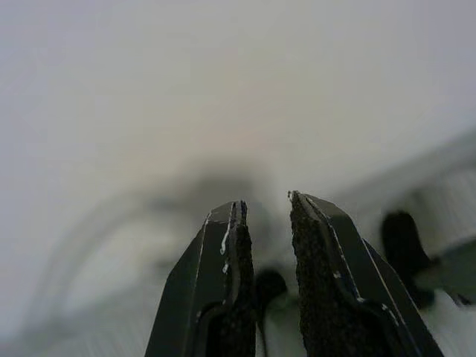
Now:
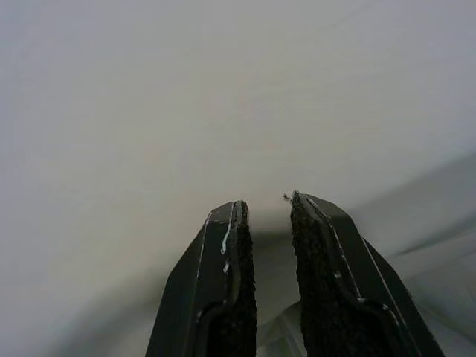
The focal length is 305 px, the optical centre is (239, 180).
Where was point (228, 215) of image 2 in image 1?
on the gripper
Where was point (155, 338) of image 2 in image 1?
on the gripper
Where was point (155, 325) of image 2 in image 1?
on the gripper
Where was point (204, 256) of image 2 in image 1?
on the gripper
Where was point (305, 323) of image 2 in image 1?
on the gripper
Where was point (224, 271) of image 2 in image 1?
on the gripper
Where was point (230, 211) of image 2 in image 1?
on the gripper
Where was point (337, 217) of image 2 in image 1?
on the gripper
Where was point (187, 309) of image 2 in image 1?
on the gripper
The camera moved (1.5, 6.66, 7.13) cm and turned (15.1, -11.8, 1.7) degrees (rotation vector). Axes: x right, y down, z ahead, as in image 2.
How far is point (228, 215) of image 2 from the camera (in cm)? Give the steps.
Same point in image 1: it moves with the camera, so can't triangulate
Depth by eye ≈ 8.4 cm
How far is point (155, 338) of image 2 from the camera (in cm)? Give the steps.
Same point in image 1: it moves with the camera, so can't triangulate
Depth by eye ≈ 5.8 cm
